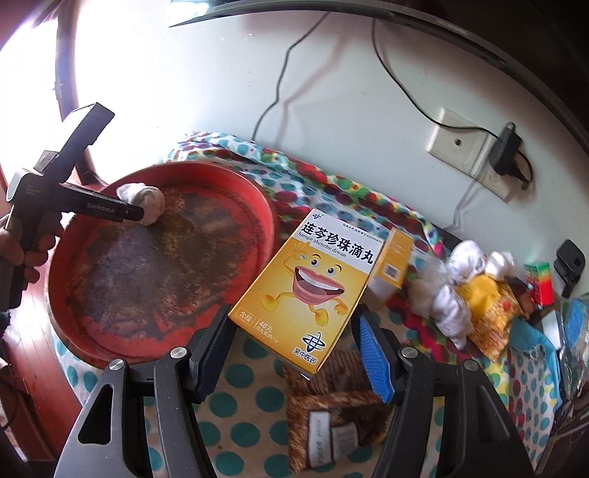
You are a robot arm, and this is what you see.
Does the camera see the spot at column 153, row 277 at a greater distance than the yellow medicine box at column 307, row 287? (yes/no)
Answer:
yes
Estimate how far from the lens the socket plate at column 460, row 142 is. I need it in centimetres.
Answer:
Depth: 25.3 centimetres.
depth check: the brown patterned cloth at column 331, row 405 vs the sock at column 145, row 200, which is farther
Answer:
Looks like the sock.
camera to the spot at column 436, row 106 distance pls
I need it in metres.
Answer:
Maybe 0.245 metres.
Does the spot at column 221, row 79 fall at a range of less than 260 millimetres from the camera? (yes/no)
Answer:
no
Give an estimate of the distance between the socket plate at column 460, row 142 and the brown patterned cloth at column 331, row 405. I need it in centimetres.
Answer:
Best guess: 38.5 centimetres.
